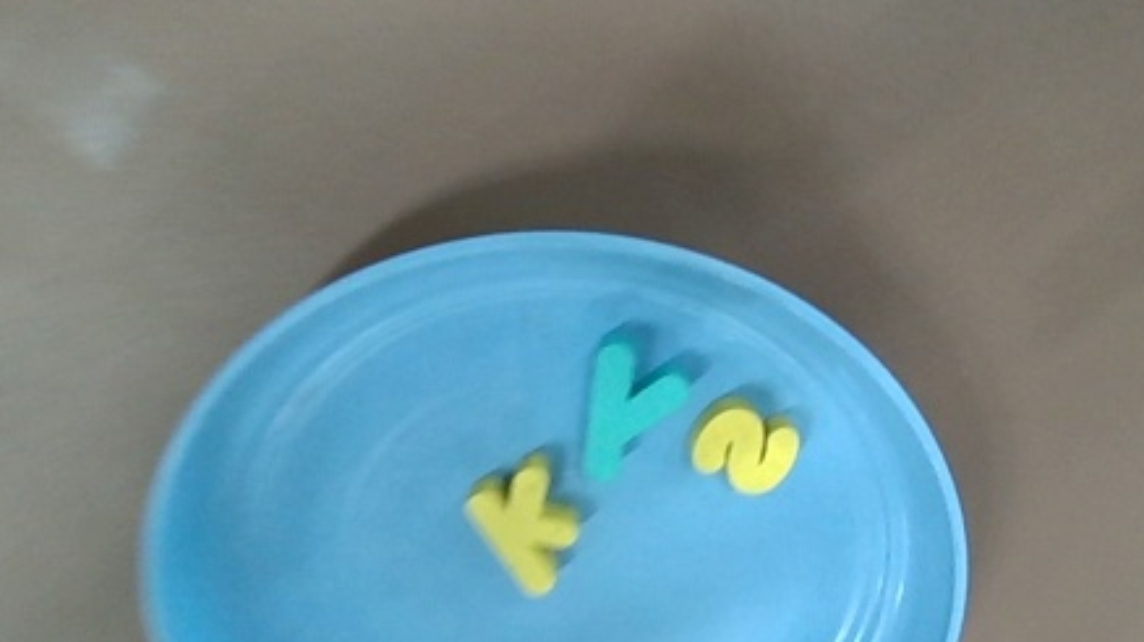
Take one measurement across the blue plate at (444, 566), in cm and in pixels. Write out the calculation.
True span: about 19.4 cm
Endpoints: (144, 566), (965, 566)
Span in the image = 965 - 144 = 821 px
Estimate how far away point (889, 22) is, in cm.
21.0
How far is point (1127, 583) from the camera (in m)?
0.278
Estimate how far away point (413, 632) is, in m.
0.267
